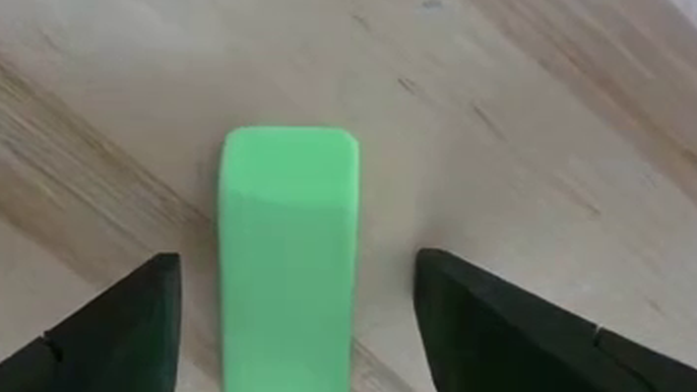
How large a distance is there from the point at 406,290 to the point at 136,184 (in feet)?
0.165

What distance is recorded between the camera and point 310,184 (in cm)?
9.7

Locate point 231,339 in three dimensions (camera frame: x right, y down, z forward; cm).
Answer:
(-1.9, 2.4, 10.5)

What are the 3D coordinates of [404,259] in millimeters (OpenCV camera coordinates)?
(9, 11, 114)

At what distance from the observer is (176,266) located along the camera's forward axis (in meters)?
0.099

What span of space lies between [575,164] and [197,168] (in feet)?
0.199

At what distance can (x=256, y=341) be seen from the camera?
0.104 meters

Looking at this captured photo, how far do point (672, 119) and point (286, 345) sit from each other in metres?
0.069

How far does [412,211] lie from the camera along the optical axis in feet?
0.362

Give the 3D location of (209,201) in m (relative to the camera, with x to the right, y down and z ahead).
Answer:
(-0.024, 0.001, 0.109)

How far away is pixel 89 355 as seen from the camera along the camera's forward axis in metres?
0.067

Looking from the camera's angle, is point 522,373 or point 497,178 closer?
point 522,373

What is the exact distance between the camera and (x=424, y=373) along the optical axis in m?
0.122

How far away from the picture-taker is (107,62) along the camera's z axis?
0.099 m

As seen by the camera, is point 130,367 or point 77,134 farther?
point 77,134

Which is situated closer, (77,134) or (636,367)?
(636,367)

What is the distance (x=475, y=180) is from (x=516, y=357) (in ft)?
0.114

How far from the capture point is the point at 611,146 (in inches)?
4.20

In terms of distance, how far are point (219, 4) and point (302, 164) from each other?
0.028 metres

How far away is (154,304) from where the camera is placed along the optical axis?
0.083 m

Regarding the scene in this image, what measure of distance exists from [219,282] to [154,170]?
24mm
